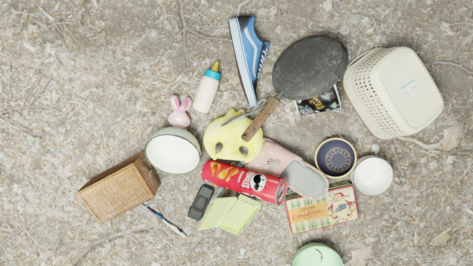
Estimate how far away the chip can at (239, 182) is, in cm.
91.9
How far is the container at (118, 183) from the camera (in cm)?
95.3
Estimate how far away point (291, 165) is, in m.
0.910
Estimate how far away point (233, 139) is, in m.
0.905
